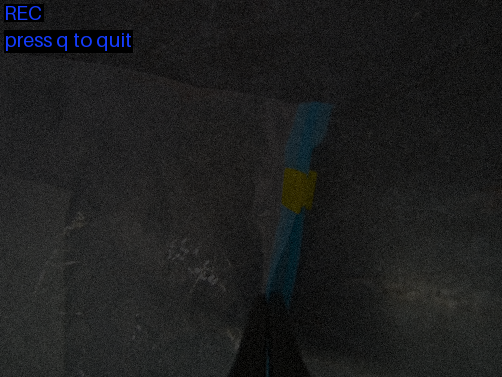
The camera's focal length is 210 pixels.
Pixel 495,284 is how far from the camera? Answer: ~7.1 cm.
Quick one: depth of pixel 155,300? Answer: ~12.3 cm.
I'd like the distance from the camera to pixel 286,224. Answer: ~9.0 cm.
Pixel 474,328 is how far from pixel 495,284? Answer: ~1.8 cm.
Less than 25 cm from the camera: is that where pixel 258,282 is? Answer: Yes.
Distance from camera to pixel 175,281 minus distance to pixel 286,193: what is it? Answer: ~2.9 cm.
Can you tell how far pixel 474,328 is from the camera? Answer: ~7.5 cm.
